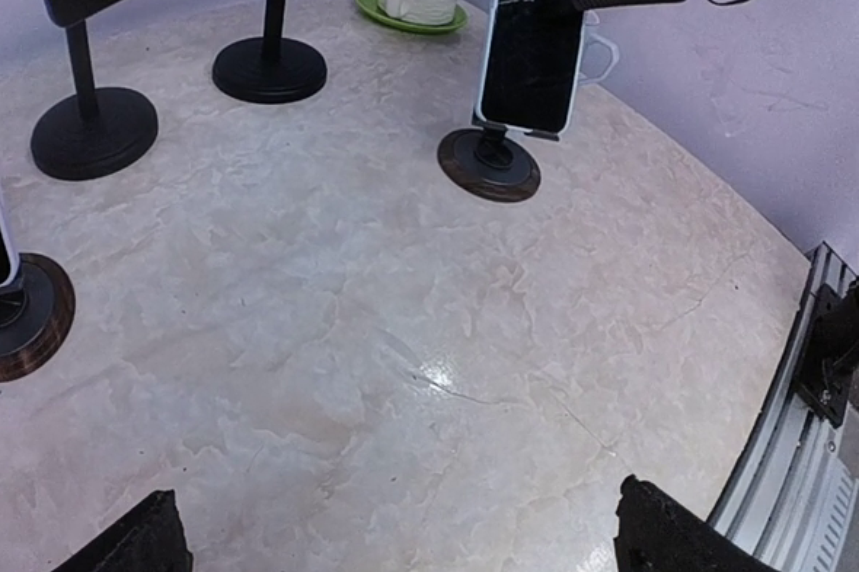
**From the wrist camera view, how far is the phone stand located at [3, 335] from the fingertips?**
27.3 centimetres

